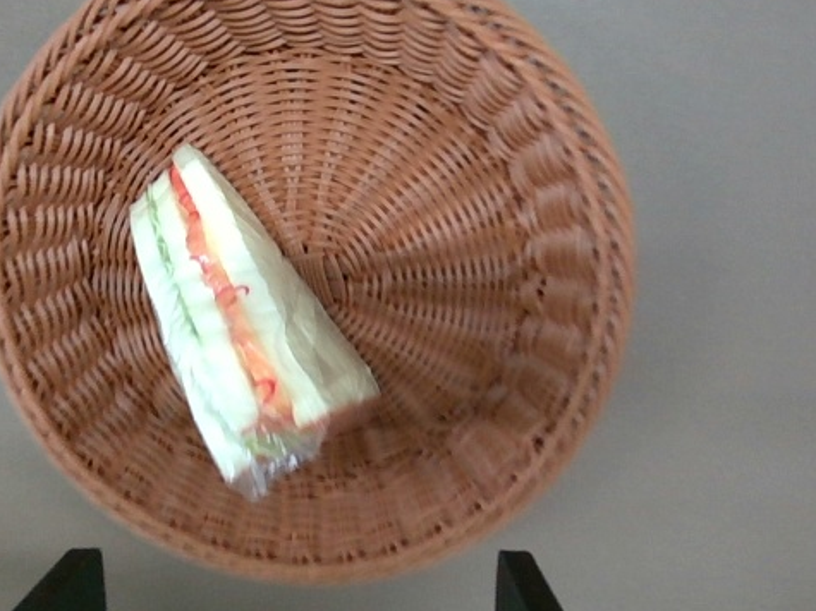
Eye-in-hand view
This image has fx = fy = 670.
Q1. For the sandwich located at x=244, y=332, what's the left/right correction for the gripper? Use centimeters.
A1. Best guess: 2.8 centimeters left.

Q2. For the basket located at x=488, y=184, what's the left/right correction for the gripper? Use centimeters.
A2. Best guess: 7.7 centimeters right.

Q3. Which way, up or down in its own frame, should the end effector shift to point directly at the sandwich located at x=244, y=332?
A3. Shift up.

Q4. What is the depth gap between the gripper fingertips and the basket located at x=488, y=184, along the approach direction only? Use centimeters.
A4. About 17.3 centimeters along the axis.

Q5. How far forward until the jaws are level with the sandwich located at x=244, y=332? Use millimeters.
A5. Still 94 millimeters.

